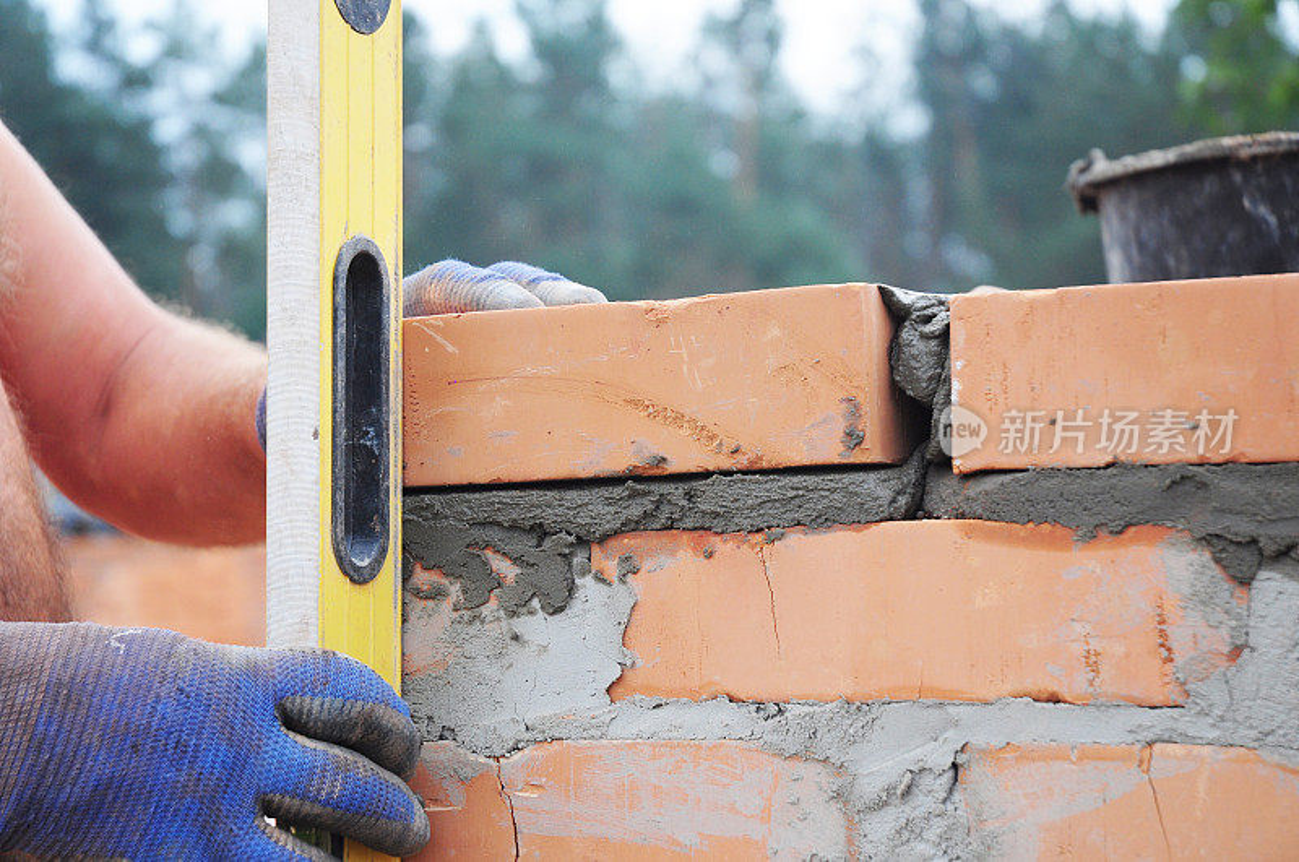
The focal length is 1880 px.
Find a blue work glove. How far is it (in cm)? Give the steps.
Position in the image: (474, 296)
Edge pixels: (257, 400), (595, 289)
Span in the image = sqrt((595 - 257)**2 + (400 - 289)**2) = 356 px
Real span ~ 15.2 cm
Depth = focal length * real span / span in the image = 1880 * 15.2 / 356 = 80.3 cm
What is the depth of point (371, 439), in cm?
73.0
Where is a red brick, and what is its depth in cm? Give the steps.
Position in the image: (918, 614)
Edge pixels: (635, 614), (1234, 609)
Span in the image = sqrt((1234 - 635)**2 + (614 - 609)**2) = 599 px
Real span ~ 22.9 cm
Depth = focal length * real span / span in the image = 1880 * 22.9 / 599 = 71.9 cm
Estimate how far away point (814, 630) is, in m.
0.730
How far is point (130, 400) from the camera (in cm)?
96.8
